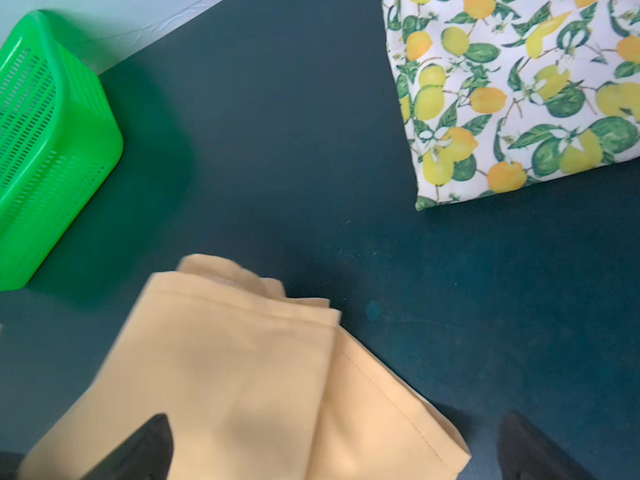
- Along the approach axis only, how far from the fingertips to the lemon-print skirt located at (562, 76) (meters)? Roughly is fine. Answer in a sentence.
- The lemon-print skirt located at (562, 76) lies ahead of the gripper tips, along the gripper axis, by 0.17 m.
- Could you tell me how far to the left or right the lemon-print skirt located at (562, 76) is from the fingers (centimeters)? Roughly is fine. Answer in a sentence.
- Laterally, the lemon-print skirt located at (562, 76) lies away from the gripper tips by 15 cm right.
